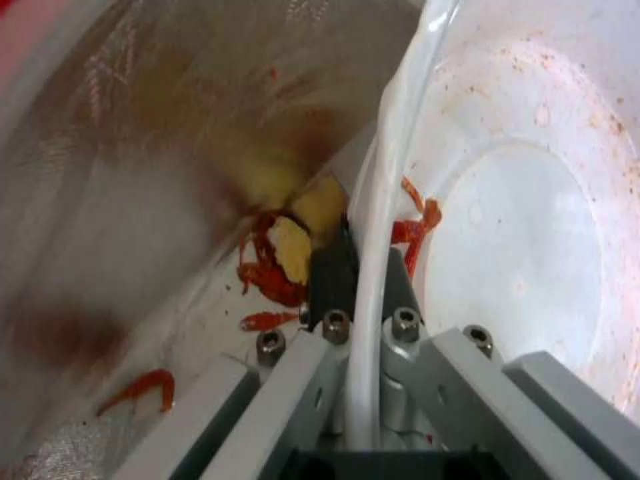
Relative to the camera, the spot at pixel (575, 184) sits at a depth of 17.7 cm.
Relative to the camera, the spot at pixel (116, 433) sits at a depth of 27.5 cm.
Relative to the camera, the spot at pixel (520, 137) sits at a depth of 17.0 cm.
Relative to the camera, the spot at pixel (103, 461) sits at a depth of 26.5 cm.
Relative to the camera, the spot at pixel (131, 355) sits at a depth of 28.9 cm.
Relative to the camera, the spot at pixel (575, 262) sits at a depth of 17.9 cm.
